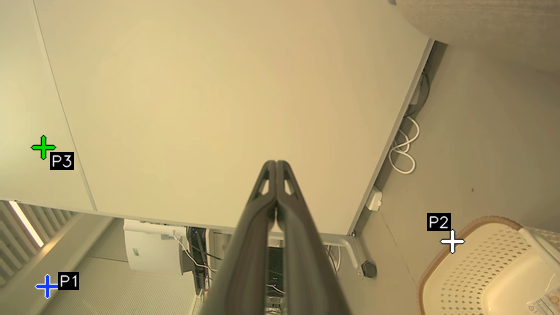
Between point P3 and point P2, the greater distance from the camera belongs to point P3.
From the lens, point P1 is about 74.1 inches away.
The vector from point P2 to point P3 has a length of 50.3 inches.
